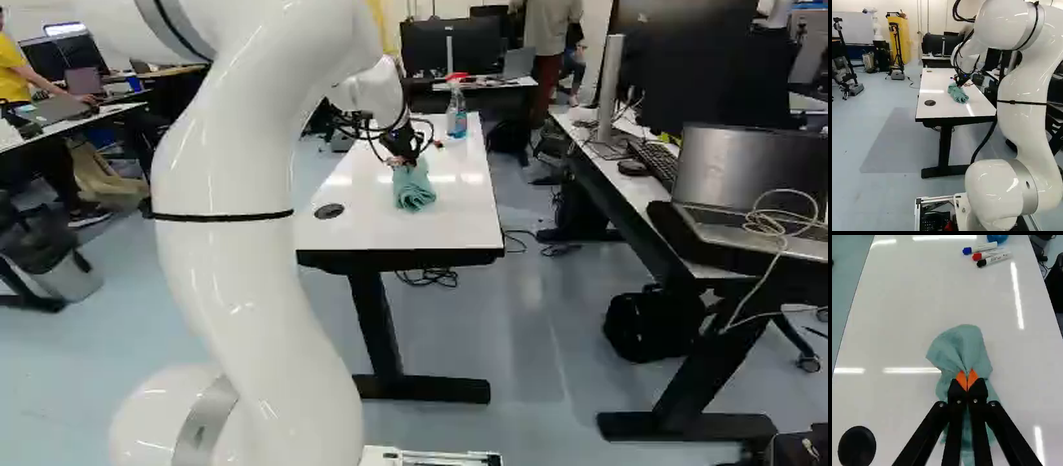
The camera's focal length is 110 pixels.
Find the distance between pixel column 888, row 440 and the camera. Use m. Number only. 0.257
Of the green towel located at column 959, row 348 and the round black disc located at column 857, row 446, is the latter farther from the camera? Yep
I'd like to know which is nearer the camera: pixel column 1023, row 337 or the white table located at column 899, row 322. pixel column 1023, row 337
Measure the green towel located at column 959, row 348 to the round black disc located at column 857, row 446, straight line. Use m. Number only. 0.305
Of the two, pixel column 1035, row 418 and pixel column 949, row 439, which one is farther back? pixel column 1035, row 418
